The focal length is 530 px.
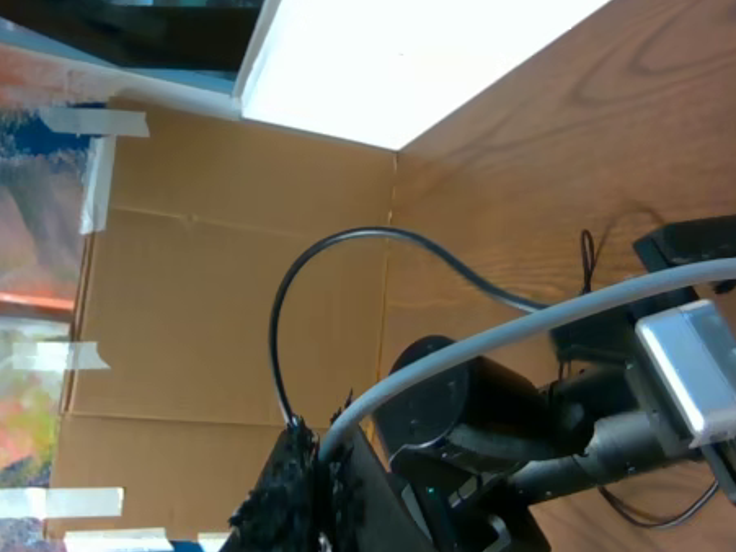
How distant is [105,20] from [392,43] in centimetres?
51.8

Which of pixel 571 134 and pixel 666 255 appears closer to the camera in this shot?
pixel 666 255

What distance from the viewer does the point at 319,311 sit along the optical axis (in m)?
1.084

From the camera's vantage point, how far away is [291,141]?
108.4cm

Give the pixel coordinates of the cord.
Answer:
[555,316]

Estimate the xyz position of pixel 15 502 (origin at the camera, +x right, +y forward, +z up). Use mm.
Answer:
(-612, 854, -395)

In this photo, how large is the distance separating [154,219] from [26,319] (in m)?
0.287

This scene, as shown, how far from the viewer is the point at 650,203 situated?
574mm

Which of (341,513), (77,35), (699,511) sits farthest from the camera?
(77,35)

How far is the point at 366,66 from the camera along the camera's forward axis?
83.8 cm

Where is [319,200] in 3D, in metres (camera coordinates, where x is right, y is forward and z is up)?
(-0.104, 1.101, 0.158)

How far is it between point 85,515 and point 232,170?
27.33 inches

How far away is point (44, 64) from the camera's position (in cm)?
90.8

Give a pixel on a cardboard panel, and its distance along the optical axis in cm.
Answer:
(229, 304), 101.3 cm

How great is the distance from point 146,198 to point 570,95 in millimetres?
731

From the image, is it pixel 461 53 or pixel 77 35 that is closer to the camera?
pixel 461 53

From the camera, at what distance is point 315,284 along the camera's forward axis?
3.559 feet

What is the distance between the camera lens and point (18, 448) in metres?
0.859

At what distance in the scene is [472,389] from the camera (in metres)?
0.253
